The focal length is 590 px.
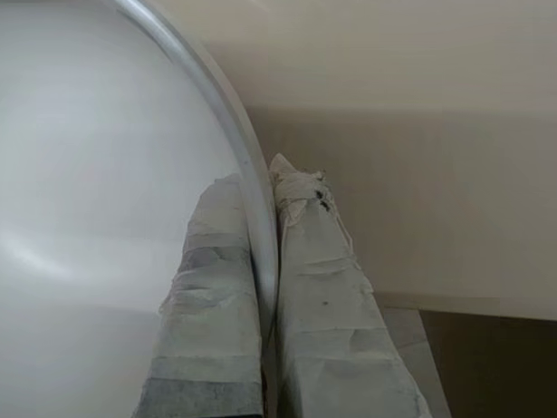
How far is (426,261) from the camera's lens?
0.203 metres

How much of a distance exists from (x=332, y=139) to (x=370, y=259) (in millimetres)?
44

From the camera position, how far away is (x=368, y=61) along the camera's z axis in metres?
0.183

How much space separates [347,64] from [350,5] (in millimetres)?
17

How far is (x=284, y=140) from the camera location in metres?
0.192

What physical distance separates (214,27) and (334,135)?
5.0 cm

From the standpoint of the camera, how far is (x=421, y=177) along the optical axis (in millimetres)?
194

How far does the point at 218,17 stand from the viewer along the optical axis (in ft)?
0.585

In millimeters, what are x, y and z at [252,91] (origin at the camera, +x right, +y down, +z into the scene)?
(-9, -37, 186)

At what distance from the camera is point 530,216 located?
0.197 metres

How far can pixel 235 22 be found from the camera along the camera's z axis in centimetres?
17.9

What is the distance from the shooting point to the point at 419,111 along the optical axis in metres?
0.187

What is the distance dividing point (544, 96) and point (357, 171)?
0.059m

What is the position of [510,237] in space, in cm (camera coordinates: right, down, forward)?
(7.4, 0.9, 19.9)

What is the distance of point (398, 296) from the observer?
0.208m

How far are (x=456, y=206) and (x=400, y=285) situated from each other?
32 millimetres

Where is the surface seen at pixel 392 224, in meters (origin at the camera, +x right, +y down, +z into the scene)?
(0.037, 0.005, 0.199)

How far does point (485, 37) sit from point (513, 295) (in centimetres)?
8.5
